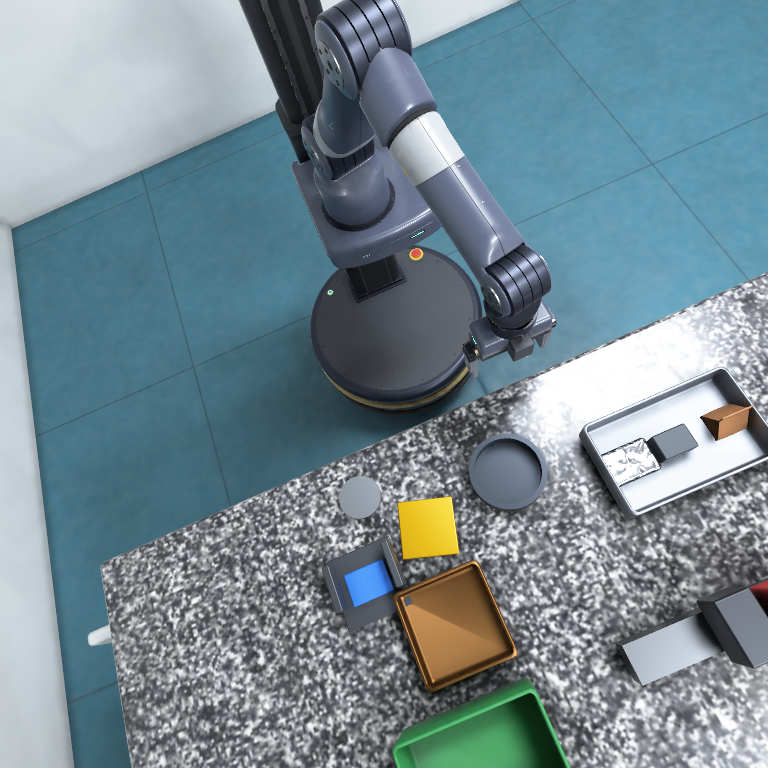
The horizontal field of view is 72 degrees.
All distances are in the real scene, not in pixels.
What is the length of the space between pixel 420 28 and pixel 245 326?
1.65 metres

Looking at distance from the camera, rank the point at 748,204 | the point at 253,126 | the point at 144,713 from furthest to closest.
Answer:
1. the point at 253,126
2. the point at 748,204
3. the point at 144,713

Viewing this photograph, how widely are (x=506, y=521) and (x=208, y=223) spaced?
2.06 metres

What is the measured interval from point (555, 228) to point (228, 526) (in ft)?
5.62

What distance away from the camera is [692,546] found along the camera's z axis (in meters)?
0.77

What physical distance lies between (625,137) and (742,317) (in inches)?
63.16

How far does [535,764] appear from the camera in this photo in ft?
2.32

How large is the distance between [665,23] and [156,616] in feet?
9.66

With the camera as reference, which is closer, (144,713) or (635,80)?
(144,713)

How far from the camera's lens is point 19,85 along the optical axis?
2.06 metres

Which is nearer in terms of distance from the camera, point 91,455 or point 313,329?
point 313,329

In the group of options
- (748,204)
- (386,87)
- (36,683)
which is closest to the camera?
(386,87)

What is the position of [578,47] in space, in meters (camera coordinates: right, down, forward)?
(0.874, -1.512, 2.367)

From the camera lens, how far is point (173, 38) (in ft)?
6.97

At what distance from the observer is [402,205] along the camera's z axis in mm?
1120

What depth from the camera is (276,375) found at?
203.9 cm

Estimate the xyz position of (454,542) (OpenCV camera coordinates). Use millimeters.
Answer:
(110, 248, 825)

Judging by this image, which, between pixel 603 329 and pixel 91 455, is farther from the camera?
pixel 91 455

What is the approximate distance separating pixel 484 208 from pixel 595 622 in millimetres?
597

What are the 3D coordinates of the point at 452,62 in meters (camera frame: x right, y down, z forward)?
(0.321, -1.507, 2.468)

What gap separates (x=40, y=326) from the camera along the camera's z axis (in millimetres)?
2329

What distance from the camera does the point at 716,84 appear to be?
216.7 centimetres

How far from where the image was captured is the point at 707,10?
231.4cm
